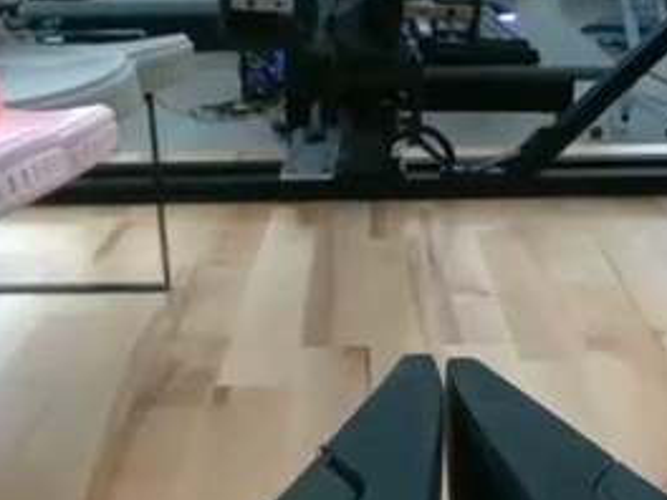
- What distance is the spot at (327, 407) from the camera at?
a) 51.4 cm b) 102.2 cm
- a)
- Figure out whether the spot at (135, 284) or the spot at (29, 367) is nearer the camera.
a) the spot at (135, 284) b) the spot at (29, 367)
- b)
- If I'm looking through this camera, how far away is the spot at (415, 468)?
a) 7.3 cm b) 15.9 cm
- a)
- What distance separates the spot at (216, 329) from the camera?
a) 29.0 cm b) 61.9 cm c) 13.6 cm
- b)
- Which is closer: the spot at (650, 319), the spot at (443, 258)?
a) the spot at (443, 258) b) the spot at (650, 319)
- b)
